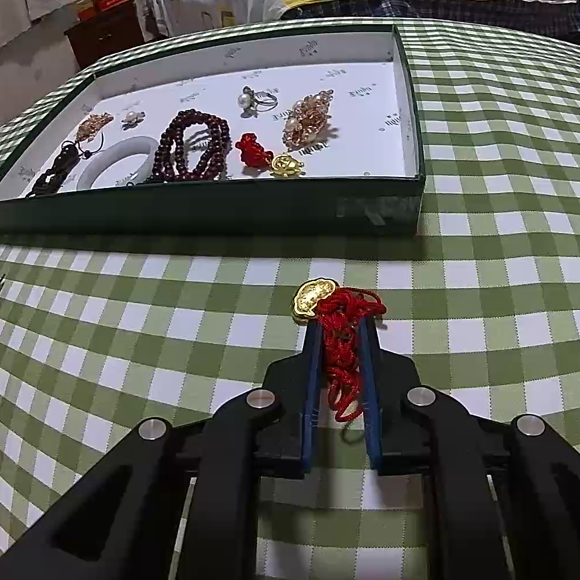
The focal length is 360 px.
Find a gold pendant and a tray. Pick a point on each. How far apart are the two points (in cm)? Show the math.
Gold pendant: pixel (309, 303), depth ≈ 13.8 cm
Tray: pixel (204, 216), depth ≈ 15.6 cm
Difference across the image ≈ 6.2 cm
Depth difference = 15.6 − 13.8 = 1.8 cm
Straight-line distance = √(difference across the image² + depth difference²) = √(6.2² + 1.8²) = 6.5 cm
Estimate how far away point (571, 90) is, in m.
0.26
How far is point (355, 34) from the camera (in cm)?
26.9
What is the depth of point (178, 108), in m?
0.26
